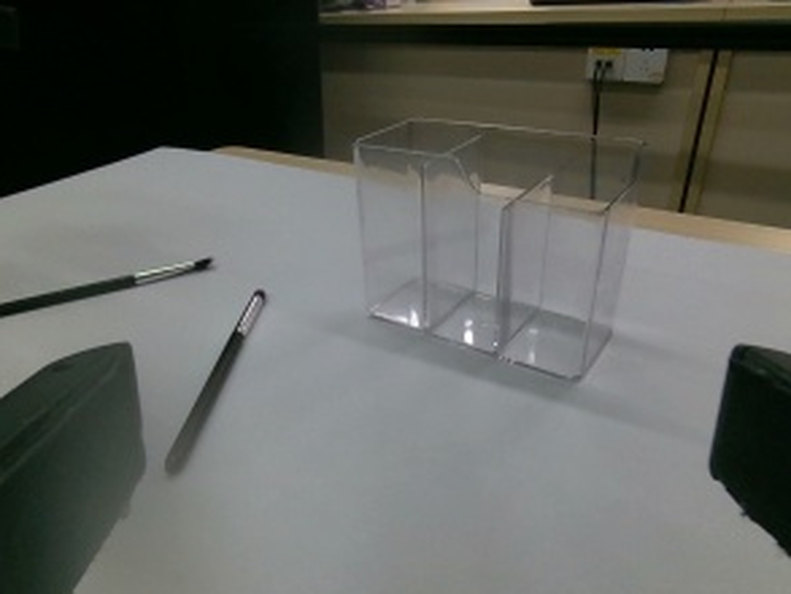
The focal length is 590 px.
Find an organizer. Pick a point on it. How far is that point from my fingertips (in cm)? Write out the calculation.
Where the fingertips would meet: pixel (418, 357), depth ≈ 11.2 cm
Organizer: pixel (498, 203), depth ≈ 25.8 cm
Forward = object depth - fingertip depth = 25.8 - 11.2 = 14.6 cm
Right of the fingertips ≈ 4.7 cm
Down from the fingertips ≈ -5.9 cm
Total distance = √(forward² + right² + down²) = √(14.6² + 4.7² + (-5.9)²) = 16.4 cm
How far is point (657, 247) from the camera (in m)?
0.40
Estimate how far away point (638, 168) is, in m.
0.26
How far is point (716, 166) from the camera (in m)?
1.34
